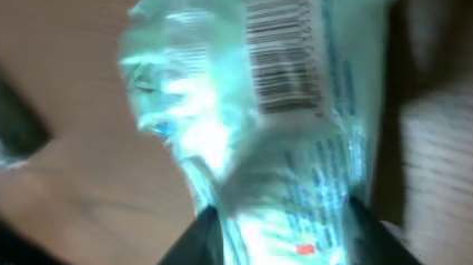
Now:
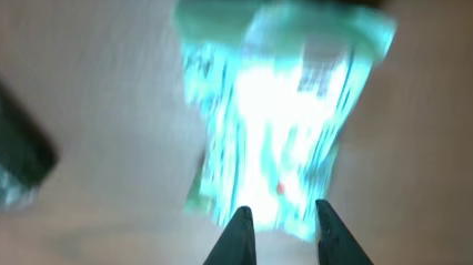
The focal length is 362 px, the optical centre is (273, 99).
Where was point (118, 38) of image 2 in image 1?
[44, 21]
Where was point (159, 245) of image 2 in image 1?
[149, 227]
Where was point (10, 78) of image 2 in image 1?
[1, 58]
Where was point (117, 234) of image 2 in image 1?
[116, 208]
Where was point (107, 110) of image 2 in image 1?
[65, 91]
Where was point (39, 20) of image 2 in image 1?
out of view
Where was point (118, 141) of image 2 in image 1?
[83, 122]
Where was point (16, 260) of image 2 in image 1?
[67, 212]
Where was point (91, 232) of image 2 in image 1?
[100, 202]
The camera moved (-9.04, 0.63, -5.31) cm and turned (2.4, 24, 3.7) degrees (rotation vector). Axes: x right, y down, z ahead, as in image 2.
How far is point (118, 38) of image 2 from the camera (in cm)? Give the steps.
Same point in image 1: (44, 21)
Lens distortion: small
Corrected for the turn = (44, 21) rotated by (-2.4, -24, -3.7) degrees = (-273, 30)
Shift in x = -273 - 118 = -391 px
Pixels from centre = -273 - 273 = -546 px
Depth = (focal length * move right - pixels from centre * move ahead) / shift = (362 * (-9.04) - (-546) * (-5.31)) / (-391) = (-3272.48 - 2899.26) / (-391) = -6171.74 / (-391) = 15.8 cm
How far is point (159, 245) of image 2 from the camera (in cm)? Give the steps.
Same point in image 1: (149, 227)
Lens distortion: small
Corrected for the turn = (149, 227) rotated by (-2.4, -24, -3.7) degrees = (-55, 301)
Shift in x = -55 - 159 = -214 px
Pixels from centre = -55 - 273 = -328 px
Depth = (focal length * move right - pixels from centre * move ahead) / shift = (362 * (-9.04) - (-328) * (-5.31)) / (-214) = (-3272.48 - 1741.68) / (-214) = -5014.16 / (-214) = 23.4 cm
